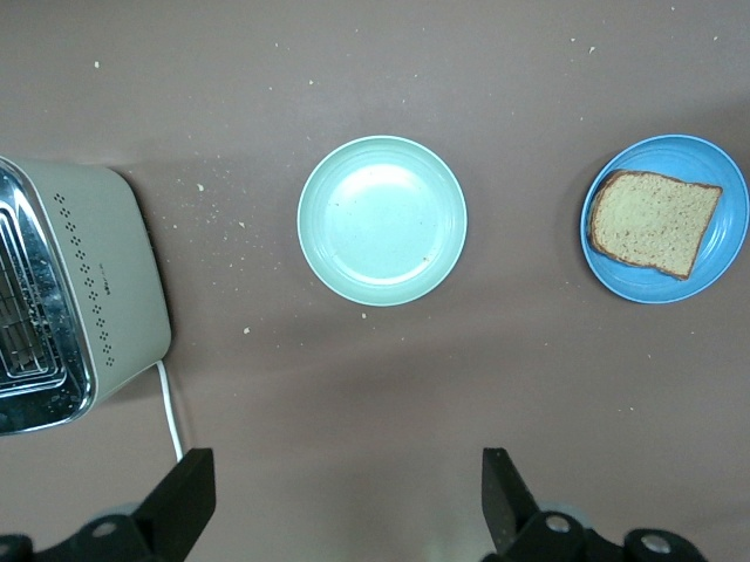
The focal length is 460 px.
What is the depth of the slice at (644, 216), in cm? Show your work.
Real size ≈ 13.8 cm
Edge pixels: (593, 202), (703, 234)
Apparent size = √((703 - 593)² + (234 - 202)²) = 115 px
Distance = focal length · real size / apparent size = 460 · 13.8 / 115 = 55.2 cm
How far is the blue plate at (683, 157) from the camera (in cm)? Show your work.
Real size ≈ 19.8 cm
Edge pixels: (664, 136), (664, 302)
Apparent size = 302 - 136 = 166 px
Distance = focal length · real size / apparent size = 460 · 19.8 / 166 = 54.9 cm
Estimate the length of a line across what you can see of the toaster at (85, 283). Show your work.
Real size ≈ 25.1 cm
Edge pixels: (85, 166), (85, 412)
Apparent size = 412 - 166 = 246 px
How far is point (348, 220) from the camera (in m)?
0.546
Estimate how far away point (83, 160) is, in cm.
53.8
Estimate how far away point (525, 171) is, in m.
0.542
